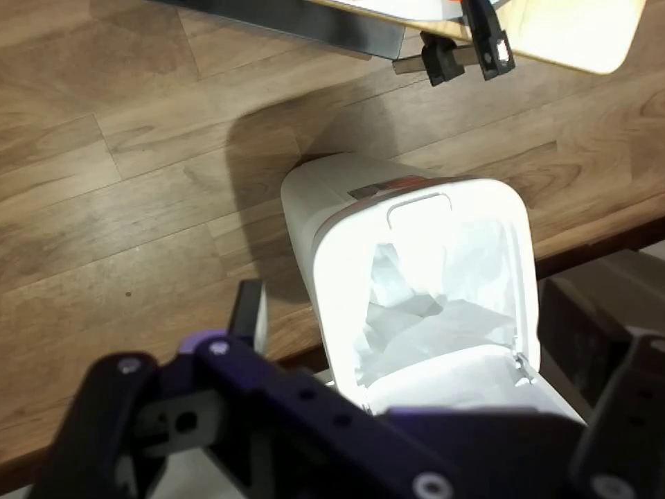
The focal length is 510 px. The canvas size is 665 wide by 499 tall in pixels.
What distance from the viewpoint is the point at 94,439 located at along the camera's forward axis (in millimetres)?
85

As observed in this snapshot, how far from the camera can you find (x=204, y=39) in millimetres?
1078

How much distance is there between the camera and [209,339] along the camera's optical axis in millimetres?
115

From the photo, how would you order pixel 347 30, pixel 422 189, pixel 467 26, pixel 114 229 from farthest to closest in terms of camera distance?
pixel 114 229
pixel 347 30
pixel 422 189
pixel 467 26

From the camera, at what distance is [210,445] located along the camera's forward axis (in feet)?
0.375

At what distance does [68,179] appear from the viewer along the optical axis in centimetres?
110.0

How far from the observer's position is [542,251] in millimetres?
1457

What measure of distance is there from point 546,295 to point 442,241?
0.772 metres

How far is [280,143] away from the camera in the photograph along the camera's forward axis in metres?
1.187

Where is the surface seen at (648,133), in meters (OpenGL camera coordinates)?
(0.850, 0.314, -1.413)

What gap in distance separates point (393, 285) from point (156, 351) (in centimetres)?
65.8

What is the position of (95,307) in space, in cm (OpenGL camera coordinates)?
(-57.2, -13.9, -120.0)

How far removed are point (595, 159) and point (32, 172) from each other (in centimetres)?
139.6

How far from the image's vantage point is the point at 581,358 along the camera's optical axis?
14.0cm

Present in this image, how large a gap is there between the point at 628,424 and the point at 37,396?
1428mm

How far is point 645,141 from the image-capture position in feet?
4.659

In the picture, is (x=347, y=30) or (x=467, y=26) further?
(x=347, y=30)

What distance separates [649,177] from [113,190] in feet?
4.656

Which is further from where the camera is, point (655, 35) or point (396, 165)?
point (655, 35)

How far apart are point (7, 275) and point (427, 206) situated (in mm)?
986

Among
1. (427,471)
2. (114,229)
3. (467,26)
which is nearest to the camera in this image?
(427,471)

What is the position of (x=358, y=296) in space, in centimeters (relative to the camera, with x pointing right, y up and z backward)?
(3.8, -7.0, -76.5)

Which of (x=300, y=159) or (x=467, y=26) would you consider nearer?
(x=467, y=26)
